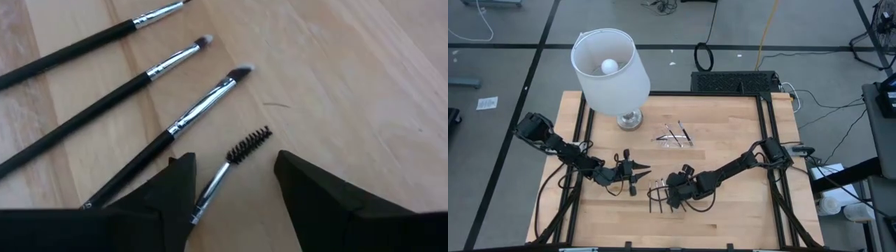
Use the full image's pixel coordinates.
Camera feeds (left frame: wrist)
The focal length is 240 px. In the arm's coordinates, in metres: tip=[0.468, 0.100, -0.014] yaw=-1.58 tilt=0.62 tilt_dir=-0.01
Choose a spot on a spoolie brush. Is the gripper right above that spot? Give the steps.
Spoolie brush: at (231, 162)
Where the gripper would land: (236, 160)
Error right in the picture ≈ -0.003 m
Error up in the picture ≈ -0.002 m
Picture right, in the arm's axes = (cos(yaw), sin(yaw)) = (cos(-1.58), sin(-1.58)) = (-0.009, -1.000)
Picture up, in the arm's axes = (-sin(yaw), cos(yaw)) = (1.000, -0.009)
Move = error right × picture right + error up × picture up = -0.003 × (-0.009, -1.000) + (-0.002) × (1.000, -0.009) = (-0.002, 0.003) m
Goal = tip + move = (0.468, 0.100) + (-0.002, 0.003) = (0.466, 0.103) m
Distance to move = √((-0.002)² + 0.003²) = 0.004 m
Lined up (within 0.02 m)? 0.004 < 0.02, so yes
